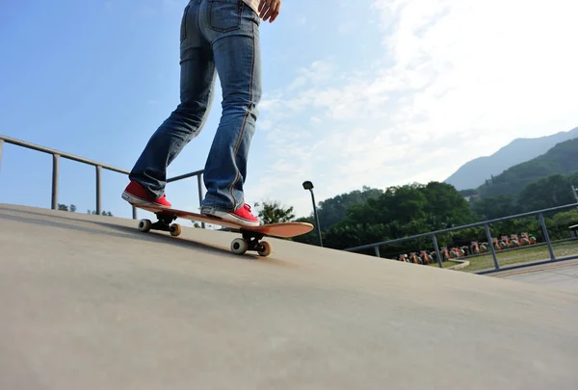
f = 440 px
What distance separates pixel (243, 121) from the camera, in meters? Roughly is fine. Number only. 1.61
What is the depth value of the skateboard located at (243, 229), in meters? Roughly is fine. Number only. 1.67
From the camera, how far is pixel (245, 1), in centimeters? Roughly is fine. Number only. 167
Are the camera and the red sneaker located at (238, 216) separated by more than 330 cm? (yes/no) no
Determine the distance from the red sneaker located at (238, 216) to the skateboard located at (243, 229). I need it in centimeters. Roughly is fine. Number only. 11
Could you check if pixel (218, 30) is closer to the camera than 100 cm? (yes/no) no
